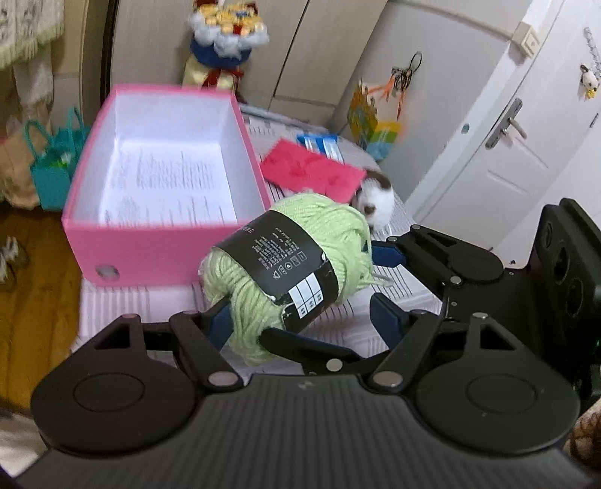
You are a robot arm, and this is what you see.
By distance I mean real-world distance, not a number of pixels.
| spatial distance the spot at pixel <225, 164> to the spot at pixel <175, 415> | 17.3 inches |
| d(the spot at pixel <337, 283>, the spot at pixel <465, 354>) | 3.9 inches |
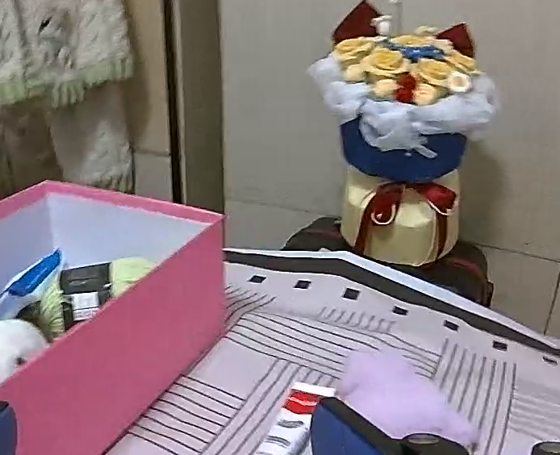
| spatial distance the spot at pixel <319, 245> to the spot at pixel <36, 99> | 25.7 inches |
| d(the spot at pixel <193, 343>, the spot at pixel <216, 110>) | 41.1 inches |
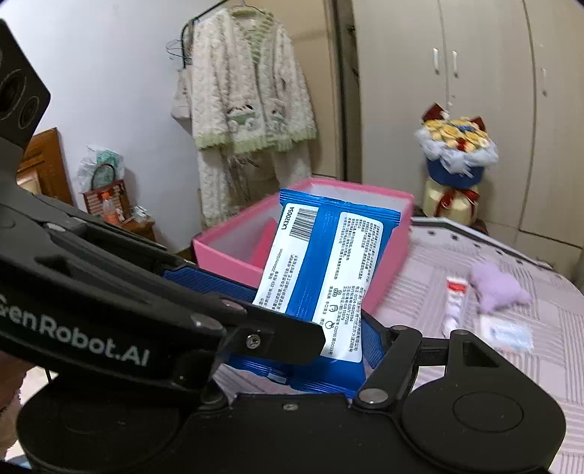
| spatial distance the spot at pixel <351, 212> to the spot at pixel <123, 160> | 55.4 inches |
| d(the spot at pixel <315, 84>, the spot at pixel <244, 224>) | 42.0 inches |
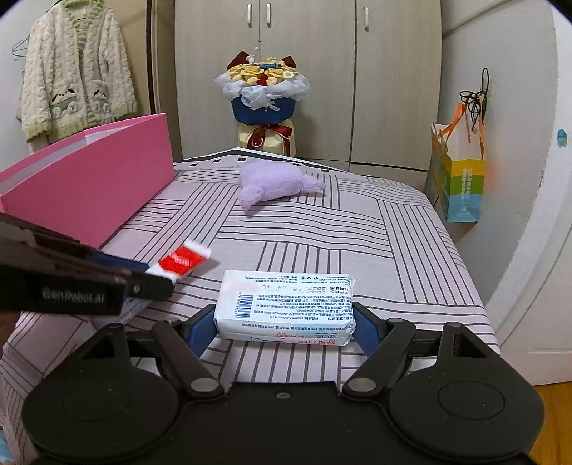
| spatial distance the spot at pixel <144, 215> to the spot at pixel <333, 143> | 33.2 inches |
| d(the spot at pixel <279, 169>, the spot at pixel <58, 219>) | 9.9 inches |
